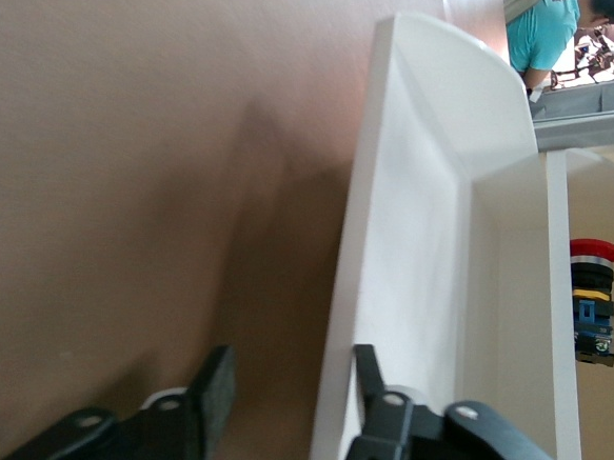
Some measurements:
How far ahead of your fingertips is the red-capped button at 593,297, counting only the way the gripper faces? -> 9 centimeters
what's the in-plane offset to the red-capped button at 593,297 from the tool tip's line -> Right by 18 centimeters, up by 0 centimeters
